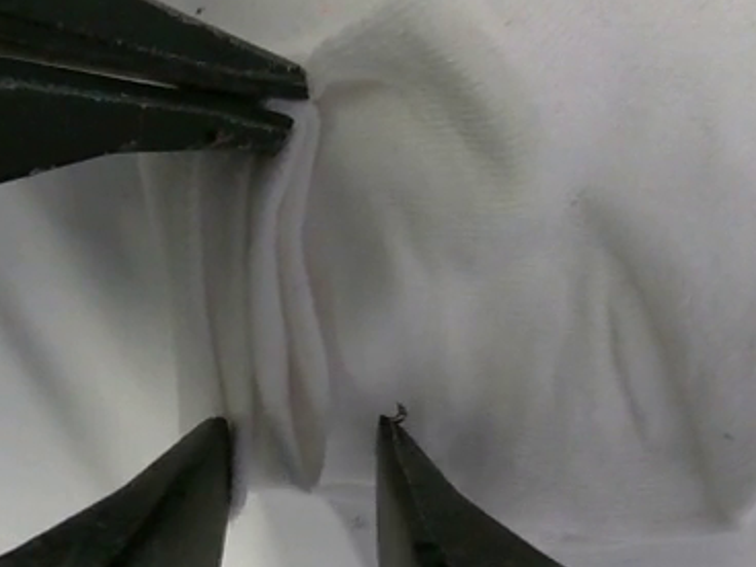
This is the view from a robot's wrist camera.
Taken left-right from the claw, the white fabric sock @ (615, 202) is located 2.0 inches to the right.
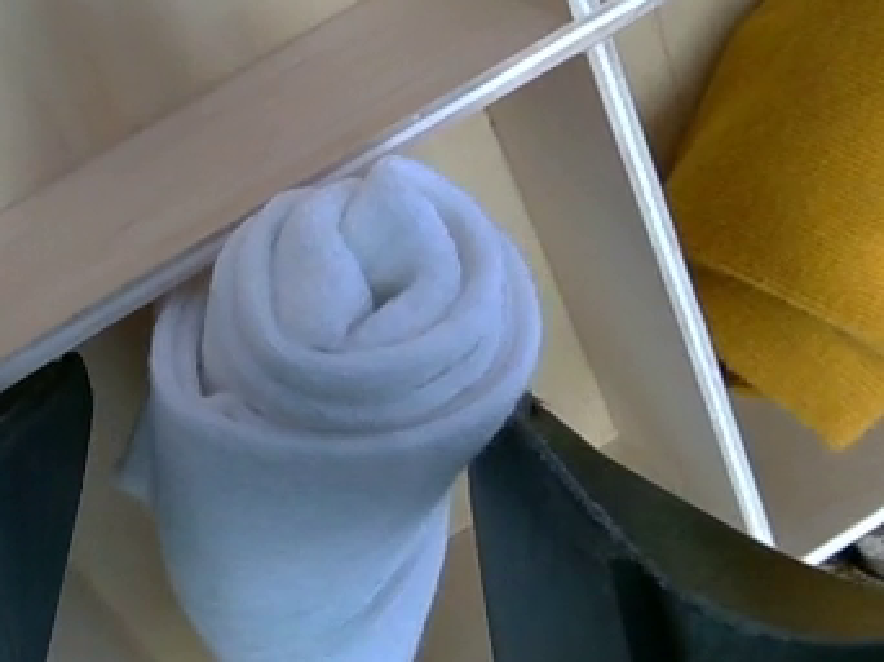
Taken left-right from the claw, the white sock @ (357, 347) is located 0.4 inches to the right.
